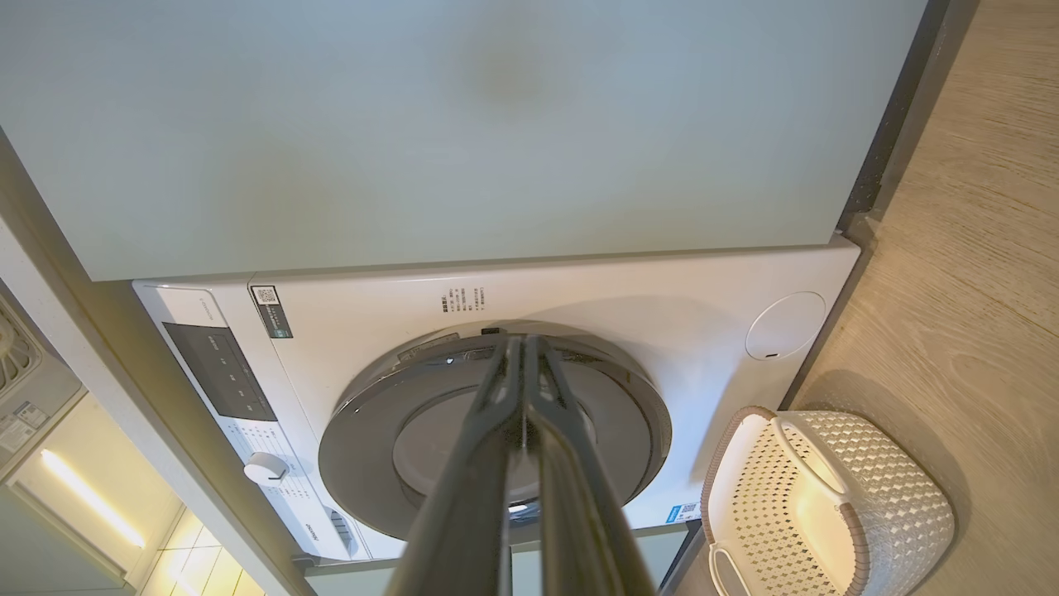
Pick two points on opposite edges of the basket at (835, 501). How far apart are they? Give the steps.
Real size ~ 30.7 cm
Edges: (702, 501), (946, 501)
Size in pixels = 946 - 702 = 244 px
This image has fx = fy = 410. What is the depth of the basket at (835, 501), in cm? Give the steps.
Distance = focal length * real size / size in pixels = 410 * 30.7 / 244 = 51.6 cm
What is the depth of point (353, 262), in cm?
39.2
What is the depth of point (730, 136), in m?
0.381
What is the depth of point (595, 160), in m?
0.375
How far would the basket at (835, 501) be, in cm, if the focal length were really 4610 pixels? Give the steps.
Distance = focal length * real size / size in pixels = 4610 * 30.7 / 244 = 580.0 cm
